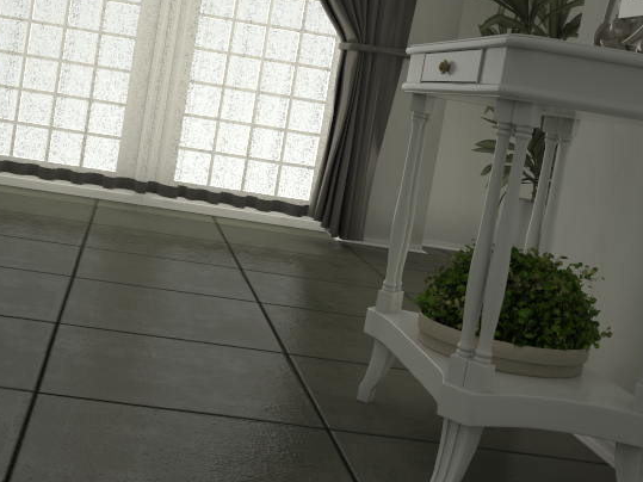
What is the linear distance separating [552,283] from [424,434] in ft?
1.48

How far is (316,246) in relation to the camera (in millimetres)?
4867

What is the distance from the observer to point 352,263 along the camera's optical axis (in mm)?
4532

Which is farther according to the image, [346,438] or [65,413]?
[346,438]

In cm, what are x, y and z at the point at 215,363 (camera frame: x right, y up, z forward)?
(-25, -29, 250)

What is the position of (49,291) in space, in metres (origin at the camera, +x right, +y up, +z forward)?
(-0.77, -0.14, 2.95)

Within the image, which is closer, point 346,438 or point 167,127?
point 346,438

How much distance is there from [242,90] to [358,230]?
869 mm

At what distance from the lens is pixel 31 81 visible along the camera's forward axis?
4.79 m

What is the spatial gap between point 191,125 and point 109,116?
396mm

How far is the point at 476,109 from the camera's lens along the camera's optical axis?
18.2ft

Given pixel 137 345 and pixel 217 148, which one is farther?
pixel 217 148

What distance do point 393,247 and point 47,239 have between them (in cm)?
186

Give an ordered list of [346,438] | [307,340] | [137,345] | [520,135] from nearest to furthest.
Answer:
[520,135]
[346,438]
[137,345]
[307,340]

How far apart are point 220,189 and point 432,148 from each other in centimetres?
108

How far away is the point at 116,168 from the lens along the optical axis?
489cm

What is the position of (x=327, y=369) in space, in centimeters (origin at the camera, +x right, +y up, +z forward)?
(1, -32, 264)

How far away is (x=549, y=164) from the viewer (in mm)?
2412

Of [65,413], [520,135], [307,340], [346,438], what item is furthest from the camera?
[307,340]

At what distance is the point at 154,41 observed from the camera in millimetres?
4909

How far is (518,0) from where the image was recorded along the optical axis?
4.71 m

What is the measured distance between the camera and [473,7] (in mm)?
5466

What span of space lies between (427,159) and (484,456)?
319cm
